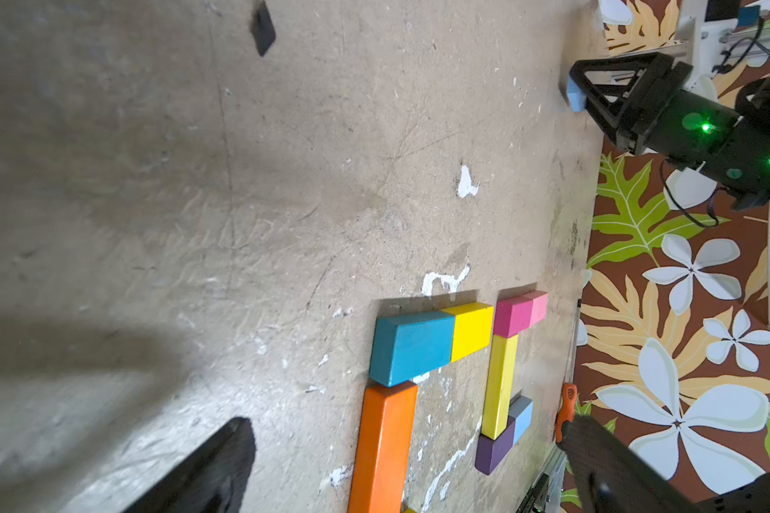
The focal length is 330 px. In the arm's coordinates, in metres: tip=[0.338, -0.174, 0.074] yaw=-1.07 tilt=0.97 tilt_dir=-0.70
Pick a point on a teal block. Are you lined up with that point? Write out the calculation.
Teal block: at (411, 352)
Spot straight below the gripper: (291, 369)
Offset right in the picture ~ 0.060 m
Offset up in the picture ~ -0.013 m (as if seen from straight overhead; perspective puts the point's pixel above the landing spot)
Picture right, in the arm's axes = (cos(yaw), sin(yaw)) = (cos(-1.07), sin(-1.07)) = (0.480, -0.877)
Picture up, in the arm's axes = (-sin(yaw), cos(yaw)) = (0.877, 0.480)
Move = offset right * picture right + offset up * picture up = 0.060 * (0.480, -0.877) + (-0.013) * (0.877, 0.480) = (0.017, -0.059) m
Goal = tip + move = (0.338, -0.174) + (0.017, -0.059) = (0.355, -0.233) m
Length of the move = sqrt(0.017**2 + (-0.059)**2) = 0.061 m
Lined up (within 0.02 m)? 0.061 >= 0.02, so no
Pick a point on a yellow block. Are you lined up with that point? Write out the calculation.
Yellow block: at (476, 313)
Spot straight below the gripper: (291, 369)
Offset right in the picture ~ 0.134 m
Offset up in the picture ~ -0.014 m (as if seen from straight overhead; perspective puts the point's pixel above the landing spot)
Picture right, in the arm's axes = (cos(yaw), sin(yaw)) = (cos(-1.07), sin(-1.07)) = (0.480, -0.877)
Picture up, in the arm's axes = (-sin(yaw), cos(yaw)) = (0.877, 0.480)
Move = offset right * picture right + offset up * picture up = 0.134 * (0.480, -0.877) + (-0.014) * (0.877, 0.480) = (0.052, -0.124) m
Goal = tip + move = (0.338, -0.174) + (0.052, -0.124) = (0.390, -0.298) m
Length of the move = sqrt(0.052**2 + (-0.124)**2) = 0.134 m
Lined up (within 0.02 m)? 0.134 >= 0.02, so no
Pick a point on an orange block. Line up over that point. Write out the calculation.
Orange block: at (382, 457)
Spot straight below the gripper: (291, 369)
Offset right in the picture ~ 0.038 m
Offset up in the picture ~ -0.057 m
Picture right, in the arm's axes = (cos(yaw), sin(yaw)) = (cos(-1.07), sin(-1.07)) = (0.480, -0.877)
Picture up, in the arm's axes = (-sin(yaw), cos(yaw)) = (0.877, 0.480)
Move = offset right * picture right + offset up * picture up = 0.038 * (0.480, -0.877) + (-0.057) * (0.877, 0.480) = (-0.032, -0.061) m
Goal = tip + move = (0.338, -0.174) + (-0.032, -0.061) = (0.306, -0.235) m
Length of the move = sqrt((-0.032)**2 + (-0.061)**2) = 0.069 m
Already lined up (within 0.02 m)? 0.069 >= 0.02, so no
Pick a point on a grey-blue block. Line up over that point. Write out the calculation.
Grey-blue block: at (522, 407)
Spot straight below the gripper: (291, 369)
Offset right in the picture ~ 0.275 m
Offset up in the picture ~ -0.161 m
Picture right, in the arm's axes = (cos(yaw), sin(yaw)) = (cos(-1.07), sin(-1.07)) = (0.480, -0.877)
Picture up, in the arm's axes = (-sin(yaw), cos(yaw)) = (0.877, 0.480)
Move = offset right * picture right + offset up * picture up = 0.275 * (0.480, -0.877) + (-0.161) * (0.877, 0.480) = (-0.009, -0.318) m
Goal = tip + move = (0.338, -0.174) + (-0.009, -0.318) = (0.329, -0.492) m
Length of the move = sqrt((-0.009)**2 + (-0.318)**2) = 0.318 m
Already lined up (within 0.02 m)? 0.318 >= 0.02, so no
